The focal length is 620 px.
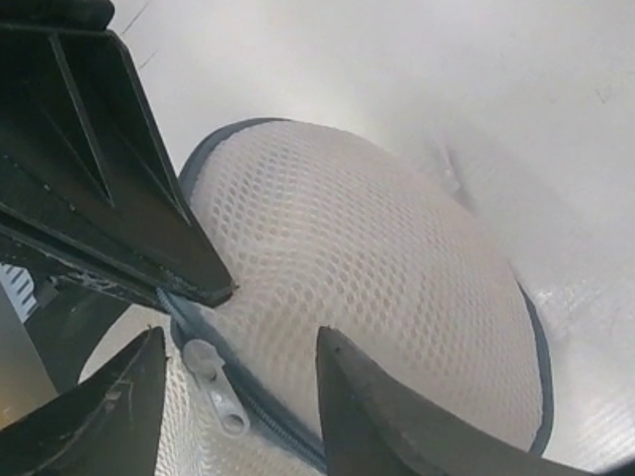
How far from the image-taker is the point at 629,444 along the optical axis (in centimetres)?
31.6

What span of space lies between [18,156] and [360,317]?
0.098 meters

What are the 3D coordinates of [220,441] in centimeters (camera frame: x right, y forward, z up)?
(-2.8, 17.4, -5.9)

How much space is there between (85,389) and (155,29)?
1.466ft

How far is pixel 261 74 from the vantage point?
1.451ft

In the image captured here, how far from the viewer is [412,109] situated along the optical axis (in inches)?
15.55

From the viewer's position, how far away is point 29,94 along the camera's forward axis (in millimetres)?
149

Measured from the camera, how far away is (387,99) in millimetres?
403

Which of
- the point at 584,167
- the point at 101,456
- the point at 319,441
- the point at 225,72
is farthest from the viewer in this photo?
the point at 225,72

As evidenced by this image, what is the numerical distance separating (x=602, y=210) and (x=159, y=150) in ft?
0.854

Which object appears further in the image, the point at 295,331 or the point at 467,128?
the point at 467,128

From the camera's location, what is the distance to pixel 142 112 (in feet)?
0.551

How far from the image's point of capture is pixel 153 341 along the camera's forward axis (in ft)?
0.422

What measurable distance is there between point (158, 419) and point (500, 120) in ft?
0.982

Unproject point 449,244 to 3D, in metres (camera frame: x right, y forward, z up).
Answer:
(0.044, 0.218, -0.002)

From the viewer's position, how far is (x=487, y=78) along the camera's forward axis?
38.2cm

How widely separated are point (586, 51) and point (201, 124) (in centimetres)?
24.9

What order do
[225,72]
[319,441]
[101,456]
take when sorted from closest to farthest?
[101,456] < [319,441] < [225,72]

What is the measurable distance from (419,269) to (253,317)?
61mm

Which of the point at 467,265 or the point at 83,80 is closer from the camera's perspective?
the point at 83,80

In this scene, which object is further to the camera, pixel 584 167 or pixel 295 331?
pixel 584 167

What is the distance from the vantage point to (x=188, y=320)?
0.509ft

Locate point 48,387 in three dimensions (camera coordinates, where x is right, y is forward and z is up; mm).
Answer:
(-208, 455, -116)
